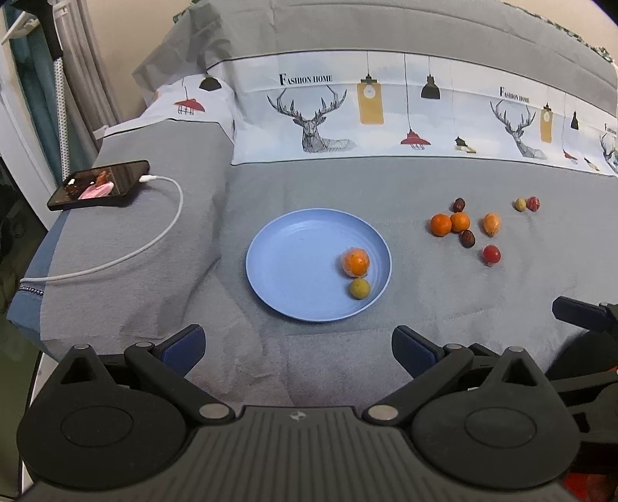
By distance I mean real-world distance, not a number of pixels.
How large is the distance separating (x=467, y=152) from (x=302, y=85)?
1.416ft

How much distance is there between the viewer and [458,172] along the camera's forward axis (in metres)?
0.539

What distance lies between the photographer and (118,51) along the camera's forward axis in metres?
0.624

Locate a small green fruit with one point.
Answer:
[359, 289]

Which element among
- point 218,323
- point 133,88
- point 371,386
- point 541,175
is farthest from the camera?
point 133,88

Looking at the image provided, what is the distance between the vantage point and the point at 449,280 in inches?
14.66

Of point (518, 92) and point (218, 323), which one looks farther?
point (518, 92)

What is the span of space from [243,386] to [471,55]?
86.7cm

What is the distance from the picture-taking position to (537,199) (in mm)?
441

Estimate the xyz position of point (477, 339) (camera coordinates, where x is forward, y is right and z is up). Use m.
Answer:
(0.308, 0.226, -0.105)

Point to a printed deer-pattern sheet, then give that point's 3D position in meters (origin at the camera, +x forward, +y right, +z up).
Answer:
[386, 116], at (0.626, 0.211, 0.349)

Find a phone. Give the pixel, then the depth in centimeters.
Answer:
[101,185], 28.8 centimeters

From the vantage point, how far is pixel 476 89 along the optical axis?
0.567 metres

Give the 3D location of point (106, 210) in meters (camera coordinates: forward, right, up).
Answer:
(0.277, -0.229, 0.055)

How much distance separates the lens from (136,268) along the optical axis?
250mm

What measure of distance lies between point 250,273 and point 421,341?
0.288 m

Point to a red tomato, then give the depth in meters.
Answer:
(491,254), 0.372 meters

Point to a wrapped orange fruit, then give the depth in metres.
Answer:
(355, 263), 0.366 metres

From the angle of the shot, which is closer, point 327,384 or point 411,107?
point 327,384

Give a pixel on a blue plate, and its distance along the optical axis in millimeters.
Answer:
[294, 255], 411 millimeters

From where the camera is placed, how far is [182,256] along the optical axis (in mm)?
300

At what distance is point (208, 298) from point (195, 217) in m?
0.101

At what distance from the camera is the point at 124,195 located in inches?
10.90
